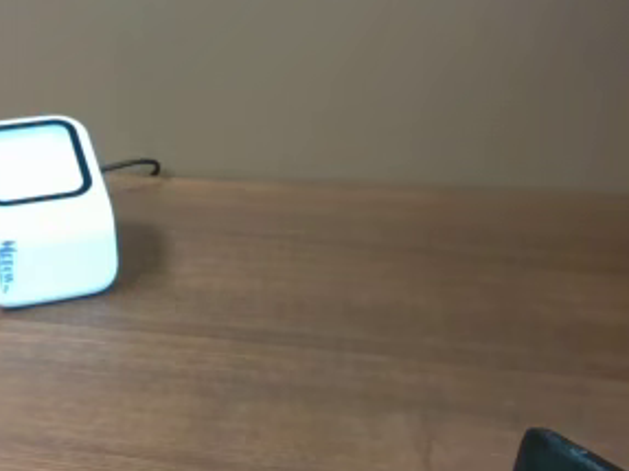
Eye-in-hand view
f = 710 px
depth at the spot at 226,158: 62.8 centimeters
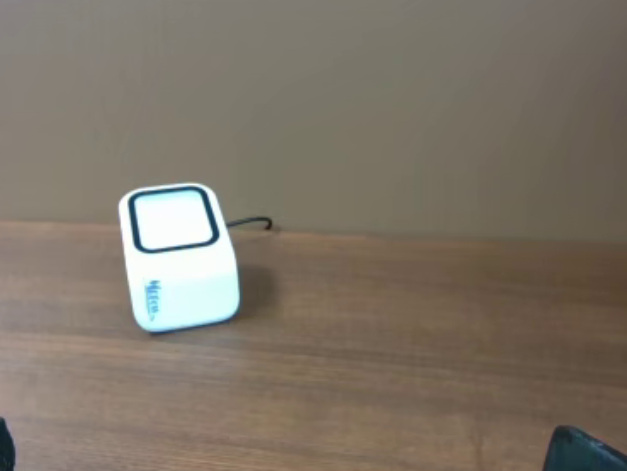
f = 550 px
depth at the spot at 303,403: 37.7 centimeters
